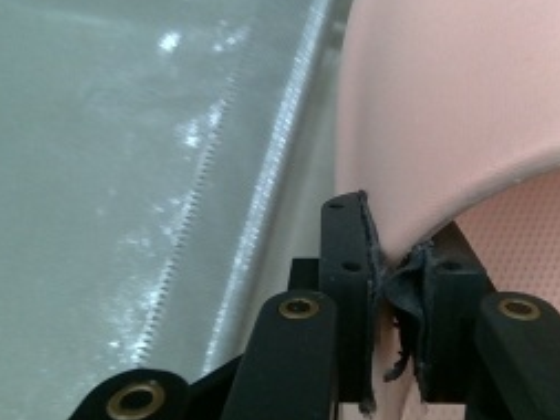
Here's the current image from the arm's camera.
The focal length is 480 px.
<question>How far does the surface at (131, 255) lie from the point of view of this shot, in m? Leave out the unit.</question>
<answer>0.214</answer>
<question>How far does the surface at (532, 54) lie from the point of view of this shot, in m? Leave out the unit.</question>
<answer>0.073</answer>
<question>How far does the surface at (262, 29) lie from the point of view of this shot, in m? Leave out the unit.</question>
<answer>0.233</answer>
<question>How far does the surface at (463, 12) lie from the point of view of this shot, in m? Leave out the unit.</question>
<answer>0.085</answer>
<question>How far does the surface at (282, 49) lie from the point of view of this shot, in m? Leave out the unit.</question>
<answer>0.228</answer>
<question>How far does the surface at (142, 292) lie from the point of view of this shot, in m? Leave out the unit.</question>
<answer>0.209</answer>
